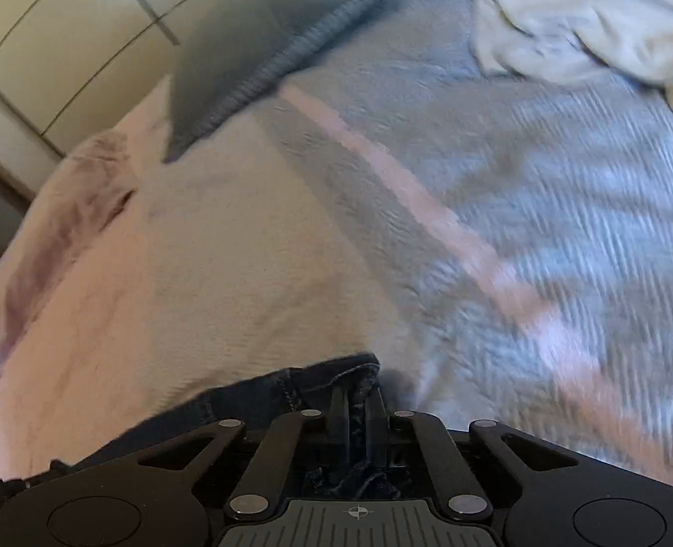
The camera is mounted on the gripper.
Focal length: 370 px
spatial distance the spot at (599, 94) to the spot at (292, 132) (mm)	298
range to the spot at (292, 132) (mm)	376
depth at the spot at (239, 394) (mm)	166
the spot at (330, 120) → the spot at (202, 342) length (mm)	242
